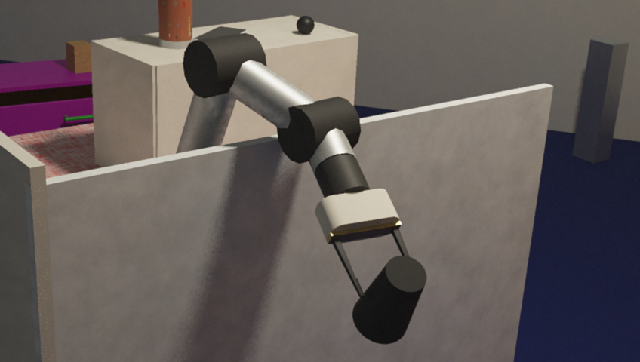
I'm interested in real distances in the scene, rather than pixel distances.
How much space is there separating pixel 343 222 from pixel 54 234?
0.37 meters

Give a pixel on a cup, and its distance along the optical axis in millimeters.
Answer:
(390, 301), 1196 millimeters

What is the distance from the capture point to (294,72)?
6.592 ft

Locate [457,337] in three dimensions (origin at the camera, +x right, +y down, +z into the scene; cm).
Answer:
(26.6, 30.3, 185.7)

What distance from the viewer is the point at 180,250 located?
4.515 feet

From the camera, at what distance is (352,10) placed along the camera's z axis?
497.8 centimetres

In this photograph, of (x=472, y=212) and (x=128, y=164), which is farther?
(x=472, y=212)

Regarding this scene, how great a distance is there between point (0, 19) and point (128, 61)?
4.06 m

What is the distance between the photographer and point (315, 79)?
2056 mm

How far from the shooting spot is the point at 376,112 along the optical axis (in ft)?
16.54

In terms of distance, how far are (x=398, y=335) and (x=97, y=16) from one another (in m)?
4.48

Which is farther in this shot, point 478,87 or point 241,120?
point 478,87

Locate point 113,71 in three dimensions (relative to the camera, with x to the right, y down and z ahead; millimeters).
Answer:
(-405, -215, 1883)

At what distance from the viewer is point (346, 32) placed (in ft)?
6.94

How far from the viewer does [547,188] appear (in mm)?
4130

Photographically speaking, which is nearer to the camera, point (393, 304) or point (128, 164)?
point (393, 304)

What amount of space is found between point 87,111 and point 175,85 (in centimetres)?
131.6

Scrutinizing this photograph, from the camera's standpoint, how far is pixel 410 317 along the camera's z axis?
1.23m
